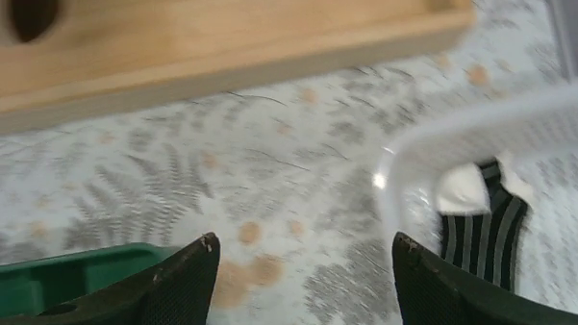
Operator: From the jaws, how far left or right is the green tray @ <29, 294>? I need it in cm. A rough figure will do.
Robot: 27 cm left
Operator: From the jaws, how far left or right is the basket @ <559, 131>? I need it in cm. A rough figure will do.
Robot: 21 cm right
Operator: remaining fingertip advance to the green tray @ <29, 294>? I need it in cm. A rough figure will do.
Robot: 8 cm
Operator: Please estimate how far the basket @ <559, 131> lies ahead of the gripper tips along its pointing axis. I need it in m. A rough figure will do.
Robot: 0.16 m
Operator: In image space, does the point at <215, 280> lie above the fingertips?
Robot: no
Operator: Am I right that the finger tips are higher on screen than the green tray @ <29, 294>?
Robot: yes
